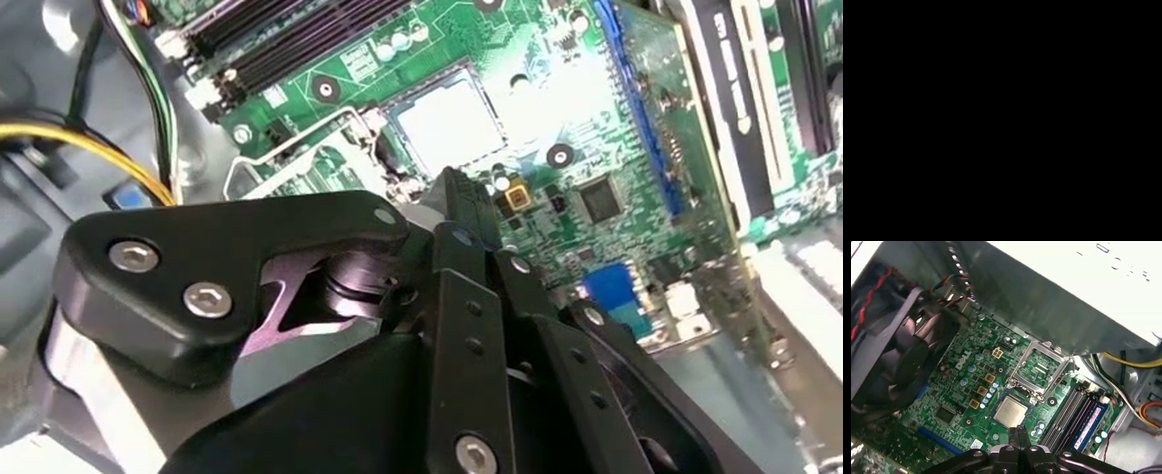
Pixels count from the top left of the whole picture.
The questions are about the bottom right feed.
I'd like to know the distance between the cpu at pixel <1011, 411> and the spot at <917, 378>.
approx 113 millimeters
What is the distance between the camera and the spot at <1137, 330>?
Depth: 100 millimeters.
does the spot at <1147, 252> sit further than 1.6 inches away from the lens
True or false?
True
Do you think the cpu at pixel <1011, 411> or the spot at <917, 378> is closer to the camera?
The spot at <917, 378>, I think.
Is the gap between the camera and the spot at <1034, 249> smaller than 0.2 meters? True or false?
True
